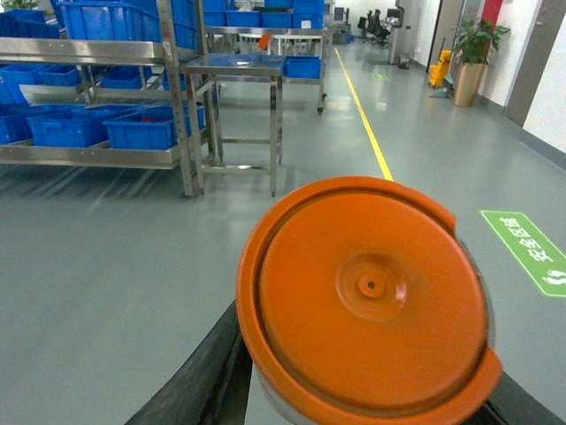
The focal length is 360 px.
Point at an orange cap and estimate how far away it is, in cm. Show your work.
Location: (363, 310)
Edge pixels: (237, 301), (485, 301)
Size in the image = 485 - 237 = 248 px
Actual size ~ 4.6 cm
Distance from the camera = focal length * actual size / size in the image = 360 * 4.6 / 248 = 6.7 cm
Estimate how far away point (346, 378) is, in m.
0.064
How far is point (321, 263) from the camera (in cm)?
6.8
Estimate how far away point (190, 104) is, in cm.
201.1
